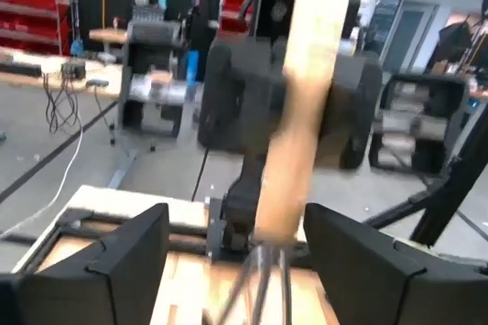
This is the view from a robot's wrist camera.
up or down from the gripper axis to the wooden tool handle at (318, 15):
up
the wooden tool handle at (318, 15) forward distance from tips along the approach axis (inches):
0.3
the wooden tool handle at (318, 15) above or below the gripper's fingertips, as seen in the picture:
above
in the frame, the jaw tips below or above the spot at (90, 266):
above
